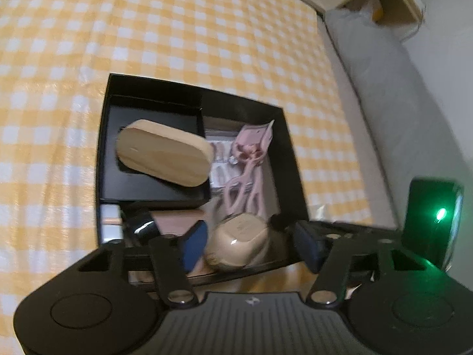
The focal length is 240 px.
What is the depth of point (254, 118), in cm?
29.3
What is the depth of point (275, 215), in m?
0.278
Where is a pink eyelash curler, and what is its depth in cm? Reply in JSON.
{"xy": [249, 146], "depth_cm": 27.9}
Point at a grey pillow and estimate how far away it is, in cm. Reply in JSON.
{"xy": [412, 136], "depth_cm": 51.1}
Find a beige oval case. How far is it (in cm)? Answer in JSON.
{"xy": [164, 152], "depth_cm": 18.9}
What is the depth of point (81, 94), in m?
0.205
